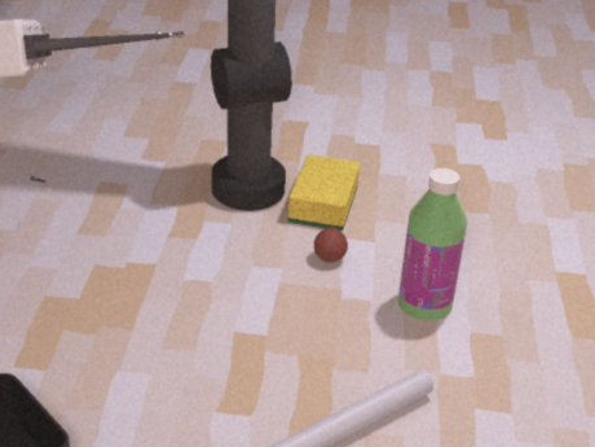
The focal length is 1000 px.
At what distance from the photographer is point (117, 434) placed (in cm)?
92.1

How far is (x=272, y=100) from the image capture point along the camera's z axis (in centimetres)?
118.1

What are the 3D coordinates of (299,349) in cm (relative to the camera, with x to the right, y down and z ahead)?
(0.2, 13.0, 103.1)

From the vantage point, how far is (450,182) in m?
1.004

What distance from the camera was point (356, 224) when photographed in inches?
48.25

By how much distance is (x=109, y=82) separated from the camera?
1.511m

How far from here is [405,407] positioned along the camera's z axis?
3.174ft

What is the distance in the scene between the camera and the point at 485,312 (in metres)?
1.095

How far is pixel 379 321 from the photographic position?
1.073 meters

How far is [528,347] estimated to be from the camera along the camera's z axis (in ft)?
3.443

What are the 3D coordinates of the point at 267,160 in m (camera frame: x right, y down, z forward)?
(-0.037, -0.078, 1.232)

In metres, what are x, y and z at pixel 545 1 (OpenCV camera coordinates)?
(0.459, -0.410, 1.865)
